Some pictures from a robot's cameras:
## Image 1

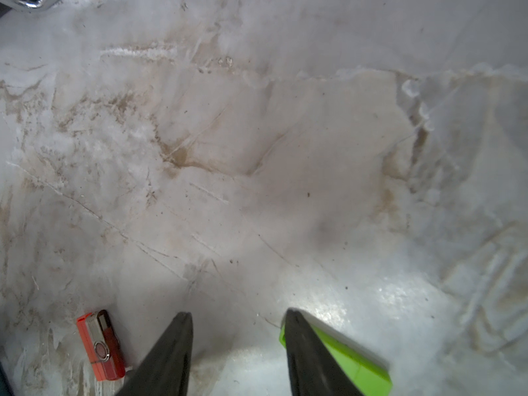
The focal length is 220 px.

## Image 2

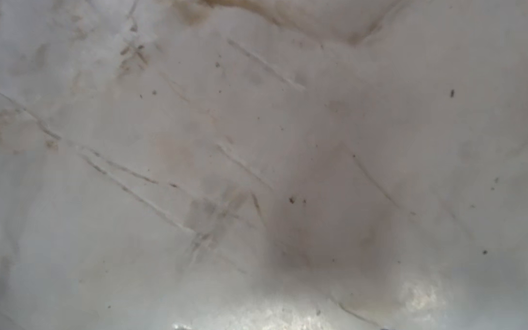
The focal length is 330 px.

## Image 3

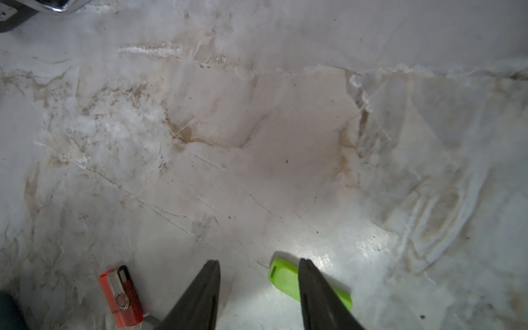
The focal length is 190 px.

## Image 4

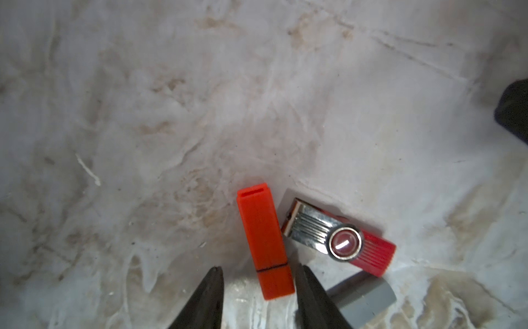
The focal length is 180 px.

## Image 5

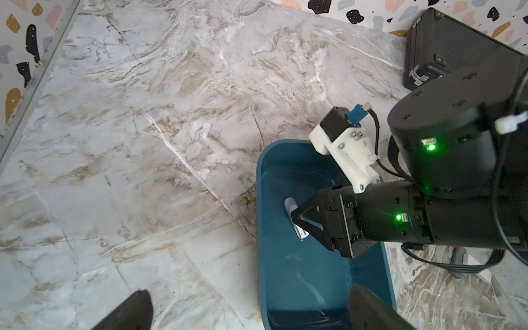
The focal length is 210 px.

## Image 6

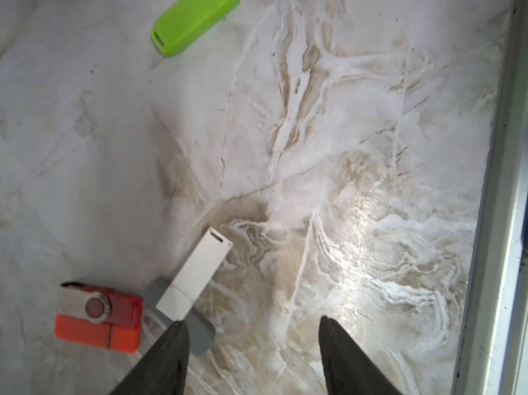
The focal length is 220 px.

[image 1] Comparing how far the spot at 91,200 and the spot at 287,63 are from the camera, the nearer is the spot at 287,63.
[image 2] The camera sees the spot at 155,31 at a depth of 121 mm.
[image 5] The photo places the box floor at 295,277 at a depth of 290 mm.
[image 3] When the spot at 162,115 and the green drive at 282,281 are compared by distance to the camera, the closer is the green drive at 282,281.
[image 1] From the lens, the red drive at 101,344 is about 173 mm away.
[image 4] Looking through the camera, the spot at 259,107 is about 87 mm away.
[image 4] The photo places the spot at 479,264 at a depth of 100 mm.
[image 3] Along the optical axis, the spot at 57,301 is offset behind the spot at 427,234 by 115 mm.
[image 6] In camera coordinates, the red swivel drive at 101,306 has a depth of 133 mm.
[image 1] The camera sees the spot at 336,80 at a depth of 119 mm.
